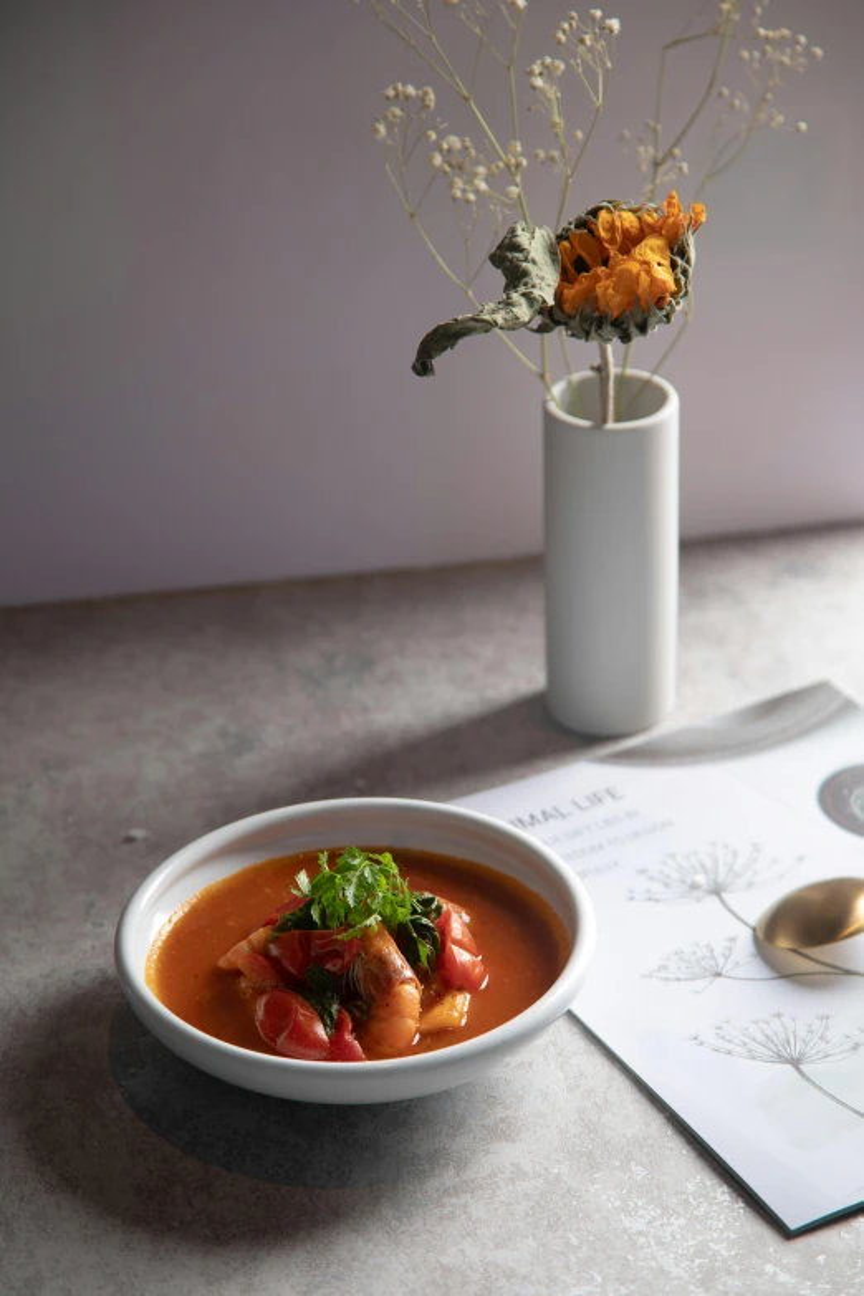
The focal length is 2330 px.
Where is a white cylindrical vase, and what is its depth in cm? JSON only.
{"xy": [609, 553], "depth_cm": 113.0}
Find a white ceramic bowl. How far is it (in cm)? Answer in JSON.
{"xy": [326, 835], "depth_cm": 100.3}
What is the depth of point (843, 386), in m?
1.37
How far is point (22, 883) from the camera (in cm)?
107.2
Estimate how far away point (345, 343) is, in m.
1.30
